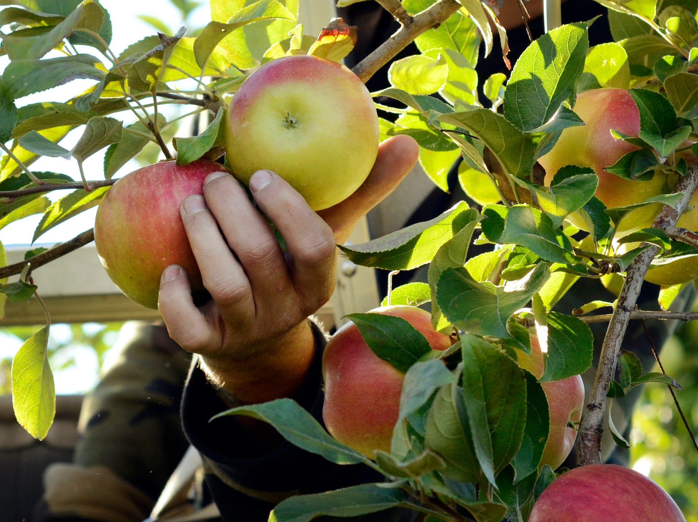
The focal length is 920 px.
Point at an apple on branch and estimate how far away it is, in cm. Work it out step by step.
Pixel: (303, 128)
Opposite edges: (234, 96), (375, 160)
Span in pixels = sqrt((375 - 234)**2 + (160 - 96)**2) = 155 px
True span ~ 8.6 cm
Depth = focal length * true span / span in pixels = 920 * 8.6 / 155 = 51.0 cm
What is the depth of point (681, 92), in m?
0.492
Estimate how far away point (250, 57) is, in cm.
59.6
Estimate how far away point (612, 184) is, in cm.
50.1
